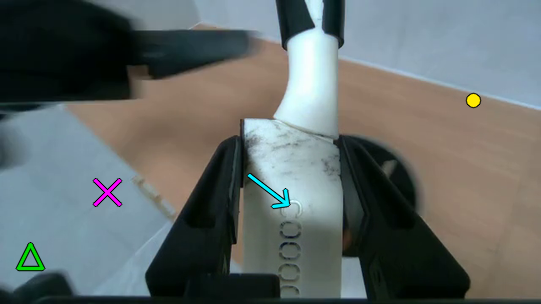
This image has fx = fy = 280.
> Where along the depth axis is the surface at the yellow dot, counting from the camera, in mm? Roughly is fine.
I'd say 567 mm.
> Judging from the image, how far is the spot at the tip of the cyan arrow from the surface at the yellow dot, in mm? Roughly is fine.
It's about 610 mm.
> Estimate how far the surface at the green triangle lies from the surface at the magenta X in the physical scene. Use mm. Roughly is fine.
It comes to 332 mm.
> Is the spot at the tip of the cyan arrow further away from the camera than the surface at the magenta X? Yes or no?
no
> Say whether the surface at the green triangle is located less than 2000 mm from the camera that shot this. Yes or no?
yes
